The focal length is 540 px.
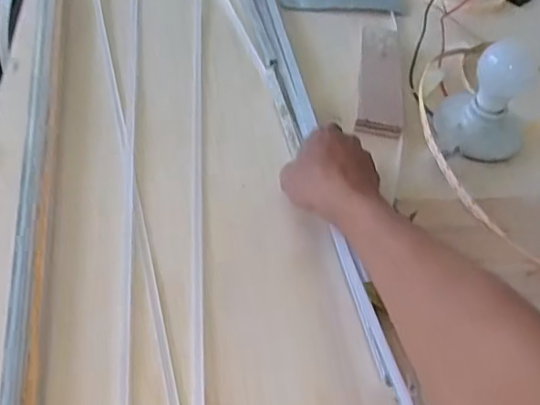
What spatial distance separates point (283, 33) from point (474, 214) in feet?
1.08

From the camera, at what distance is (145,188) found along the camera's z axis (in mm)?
514

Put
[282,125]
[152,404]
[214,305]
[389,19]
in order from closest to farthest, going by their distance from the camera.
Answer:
[152,404], [214,305], [282,125], [389,19]

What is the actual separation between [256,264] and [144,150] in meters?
0.17

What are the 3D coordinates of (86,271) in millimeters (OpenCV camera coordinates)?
(-152, 57, 449)

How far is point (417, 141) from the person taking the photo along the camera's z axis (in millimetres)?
576

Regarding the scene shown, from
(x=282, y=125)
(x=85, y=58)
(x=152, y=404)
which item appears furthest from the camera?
(x=85, y=58)

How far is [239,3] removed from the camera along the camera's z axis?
0.74 m

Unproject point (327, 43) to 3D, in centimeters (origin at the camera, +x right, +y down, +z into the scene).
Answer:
(7.3, -20.1, 68.7)

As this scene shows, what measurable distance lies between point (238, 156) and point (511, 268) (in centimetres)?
27.4

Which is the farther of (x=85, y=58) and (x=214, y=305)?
(x=85, y=58)

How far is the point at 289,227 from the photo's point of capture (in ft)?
1.61

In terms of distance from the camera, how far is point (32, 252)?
42.7 centimetres

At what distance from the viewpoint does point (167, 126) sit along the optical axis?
22.69 inches

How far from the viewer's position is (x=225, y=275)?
461mm

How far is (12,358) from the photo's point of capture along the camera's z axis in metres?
0.38

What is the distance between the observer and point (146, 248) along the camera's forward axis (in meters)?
0.47

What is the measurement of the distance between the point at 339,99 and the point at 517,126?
199mm

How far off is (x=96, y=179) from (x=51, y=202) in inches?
1.83

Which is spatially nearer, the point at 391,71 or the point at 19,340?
the point at 19,340

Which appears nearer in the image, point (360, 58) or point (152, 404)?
point (152, 404)

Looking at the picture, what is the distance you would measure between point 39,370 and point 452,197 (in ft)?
1.26

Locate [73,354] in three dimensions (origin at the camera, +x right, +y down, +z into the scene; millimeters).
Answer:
(-143, 111, 397)
